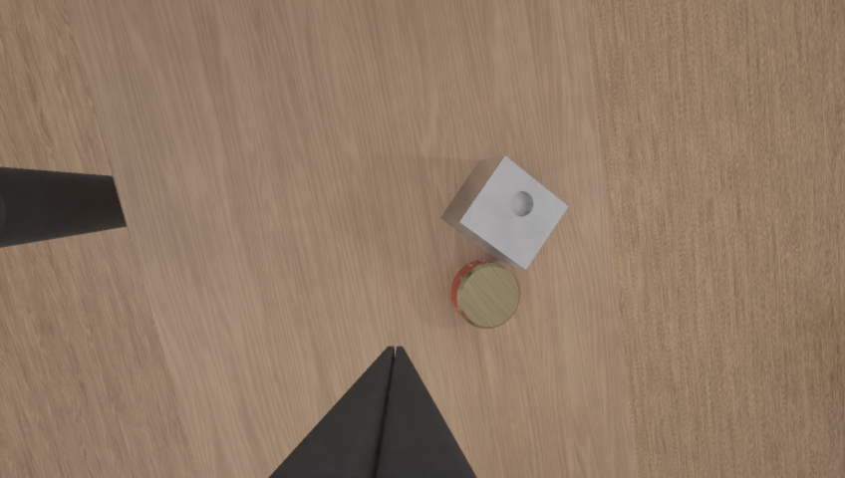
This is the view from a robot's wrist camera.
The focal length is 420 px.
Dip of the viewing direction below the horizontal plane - 76 degrees
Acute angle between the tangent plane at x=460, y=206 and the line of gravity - 0 degrees
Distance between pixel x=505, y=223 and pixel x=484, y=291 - 9.8 cm
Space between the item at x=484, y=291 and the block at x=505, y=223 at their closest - 0.4 cm
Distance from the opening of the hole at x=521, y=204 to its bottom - 1.2 cm
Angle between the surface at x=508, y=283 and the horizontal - 0 degrees
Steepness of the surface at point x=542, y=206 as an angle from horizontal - 0 degrees
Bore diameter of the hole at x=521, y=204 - 2.9 cm
